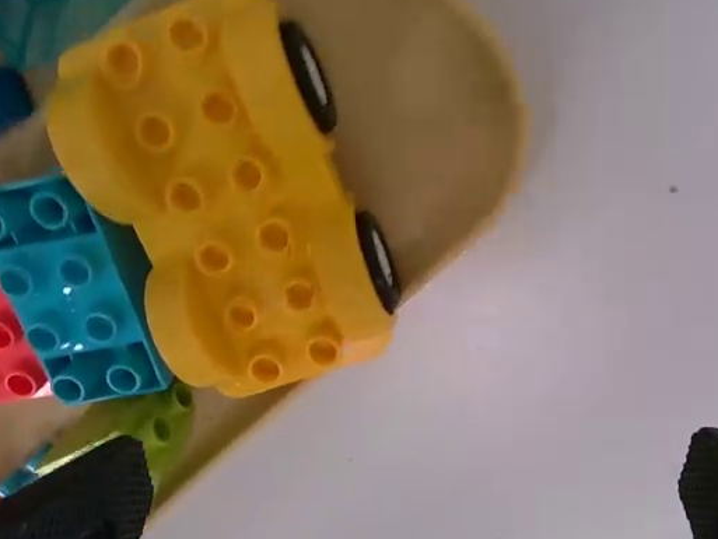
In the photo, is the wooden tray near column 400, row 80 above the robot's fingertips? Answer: yes
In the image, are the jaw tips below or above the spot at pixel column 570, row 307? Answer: below
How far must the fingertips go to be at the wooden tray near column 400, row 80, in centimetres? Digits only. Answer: 9.5
